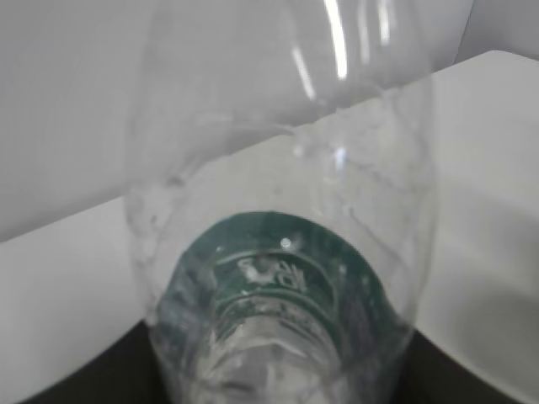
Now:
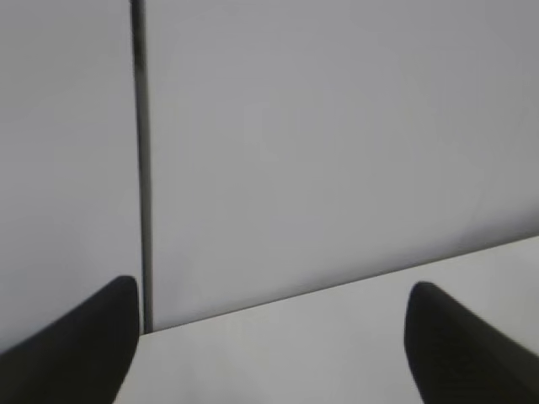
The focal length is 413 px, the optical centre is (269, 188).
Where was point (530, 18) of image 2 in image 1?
out of view
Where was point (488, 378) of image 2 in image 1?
on the gripper
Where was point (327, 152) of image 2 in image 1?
out of view
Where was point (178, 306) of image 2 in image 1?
[10, 223]
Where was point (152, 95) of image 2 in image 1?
out of view
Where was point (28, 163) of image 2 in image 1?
out of view
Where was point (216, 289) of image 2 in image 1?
[67, 188]
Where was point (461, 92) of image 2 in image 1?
out of view
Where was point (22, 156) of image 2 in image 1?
out of view
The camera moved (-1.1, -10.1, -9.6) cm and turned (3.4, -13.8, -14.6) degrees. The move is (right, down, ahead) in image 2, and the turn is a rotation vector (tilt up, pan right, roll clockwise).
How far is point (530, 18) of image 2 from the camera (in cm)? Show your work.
In image 1: out of view, so can't triangulate
Depth by eye ≈ 34.8 cm
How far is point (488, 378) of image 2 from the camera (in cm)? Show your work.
In image 1: it moves with the camera, so can't triangulate
Depth by eye ≈ 7.9 cm
